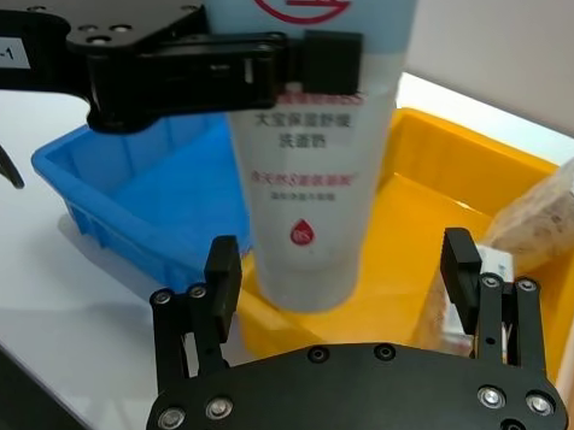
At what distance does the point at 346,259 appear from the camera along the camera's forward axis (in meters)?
0.19

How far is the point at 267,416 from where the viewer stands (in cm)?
10.8

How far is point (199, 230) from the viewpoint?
0.39m

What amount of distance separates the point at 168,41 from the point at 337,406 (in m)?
0.10

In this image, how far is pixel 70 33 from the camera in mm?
124

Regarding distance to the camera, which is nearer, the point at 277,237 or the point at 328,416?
the point at 328,416

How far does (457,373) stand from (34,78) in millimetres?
142

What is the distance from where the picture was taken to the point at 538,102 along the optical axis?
18.44 inches

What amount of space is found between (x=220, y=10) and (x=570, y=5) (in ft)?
1.32

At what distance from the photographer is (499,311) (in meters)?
0.14

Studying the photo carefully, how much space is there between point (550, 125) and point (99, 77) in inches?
19.21

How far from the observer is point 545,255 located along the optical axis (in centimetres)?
31.2

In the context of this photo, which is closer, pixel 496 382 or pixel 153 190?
pixel 496 382

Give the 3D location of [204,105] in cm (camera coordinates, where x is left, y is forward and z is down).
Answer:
(2.2, 12.8, -2.9)

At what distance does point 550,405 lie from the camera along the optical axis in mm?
105

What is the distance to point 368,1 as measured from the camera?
121mm

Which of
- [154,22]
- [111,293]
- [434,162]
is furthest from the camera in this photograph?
[434,162]

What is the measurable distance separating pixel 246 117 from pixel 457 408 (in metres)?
0.10

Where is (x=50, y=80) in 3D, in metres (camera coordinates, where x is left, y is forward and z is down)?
(0.069, 0.143, -0.040)

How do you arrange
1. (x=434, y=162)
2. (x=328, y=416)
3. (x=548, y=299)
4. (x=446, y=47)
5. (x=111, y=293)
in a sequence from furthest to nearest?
(x=446, y=47), (x=434, y=162), (x=111, y=293), (x=548, y=299), (x=328, y=416)

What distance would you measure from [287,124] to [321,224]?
44 millimetres

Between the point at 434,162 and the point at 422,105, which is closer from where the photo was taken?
the point at 434,162

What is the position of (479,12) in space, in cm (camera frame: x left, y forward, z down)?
(-19.2, 44.8, -20.3)
